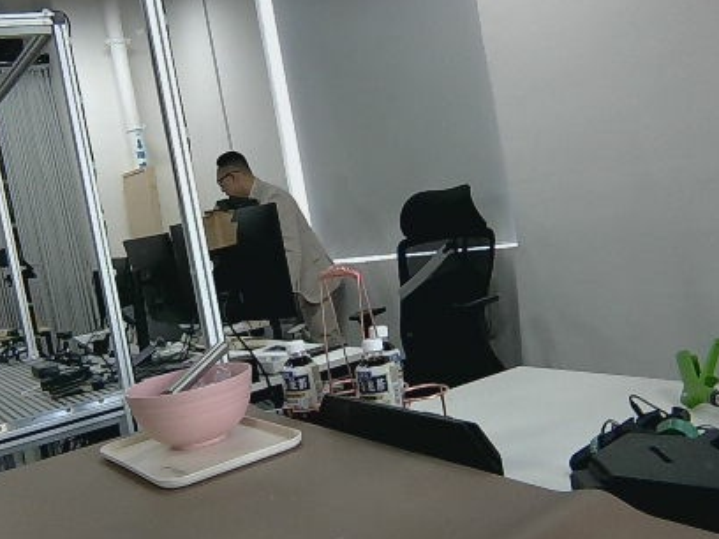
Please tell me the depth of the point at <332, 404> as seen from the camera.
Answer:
Somewhere near 1188 mm.
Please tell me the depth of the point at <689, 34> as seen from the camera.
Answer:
Somewhere near 2598 mm.
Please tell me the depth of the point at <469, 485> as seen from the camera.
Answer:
Somewhere near 873 mm.
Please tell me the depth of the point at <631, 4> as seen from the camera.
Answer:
Somewhere near 2733 mm.
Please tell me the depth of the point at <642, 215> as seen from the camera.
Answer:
Somewhere near 2832 mm.
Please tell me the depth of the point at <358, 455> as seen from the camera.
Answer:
Somewhere near 1040 mm.
